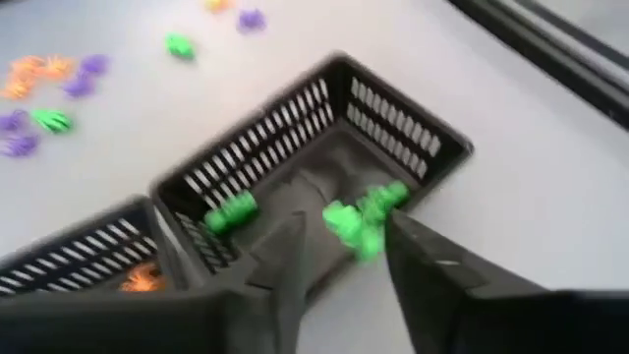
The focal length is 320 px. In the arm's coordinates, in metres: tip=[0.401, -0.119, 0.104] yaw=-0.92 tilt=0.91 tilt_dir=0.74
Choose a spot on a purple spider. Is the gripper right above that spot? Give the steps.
Purple spider: at (21, 144)
Where the gripper would land: (351, 293)
Gap right in the picture ≈ -0.288 m
Gap up in the picture ≈ 0.132 m
Picture right, in the arm's axes = (cos(yaw), sin(yaw)) = (cos(-0.92), sin(-0.92)) = (0.606, -0.796)
Picture up, in the arm's axes = (-sin(yaw), cos(yaw)) = (0.796, 0.606)
Move = gap right × picture right + gap up × picture up = -0.288 × (0.606, -0.796) + 0.132 × (0.796, 0.606) = (-0.069, 0.309) m
Goal = tip + move = (0.401, -0.119) + (-0.069, 0.309) = (0.332, 0.190) m
Distance to move = √((-0.069)² + 0.309²) = 0.317 m
Lined up (within 0.02 m)? 0.317 ≥ 0.02, so no
